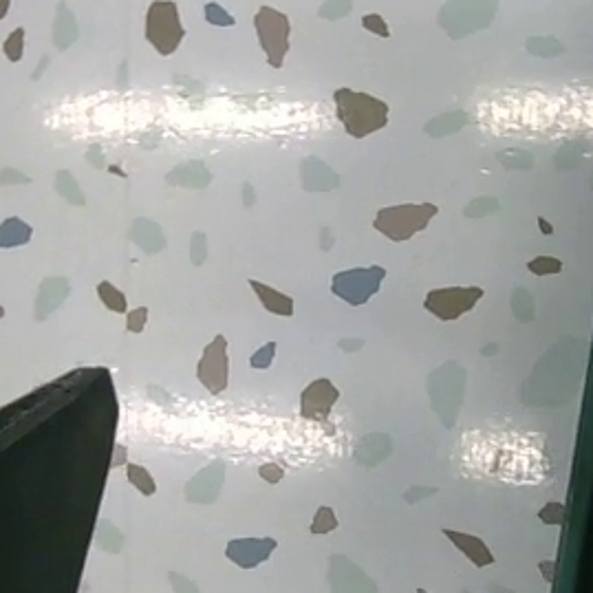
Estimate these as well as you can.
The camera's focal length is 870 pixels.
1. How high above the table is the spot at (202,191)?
0.0 cm
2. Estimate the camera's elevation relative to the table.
27.8 cm
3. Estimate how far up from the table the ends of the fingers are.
13.5 cm
